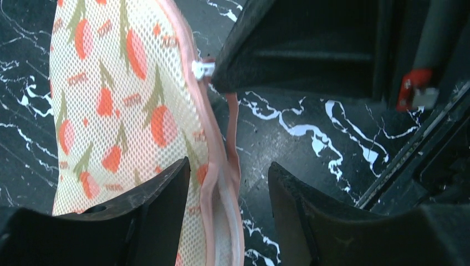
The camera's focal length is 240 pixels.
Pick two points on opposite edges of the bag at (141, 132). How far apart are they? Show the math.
Actual size ≈ 16.3 cm
Edges: (56, 134), (235, 131)
Size in pixels = sqrt((235 - 56)^2 + (134 - 131)^2) = 179 px
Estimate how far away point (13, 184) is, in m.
0.240
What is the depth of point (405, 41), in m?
0.069
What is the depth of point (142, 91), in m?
0.158
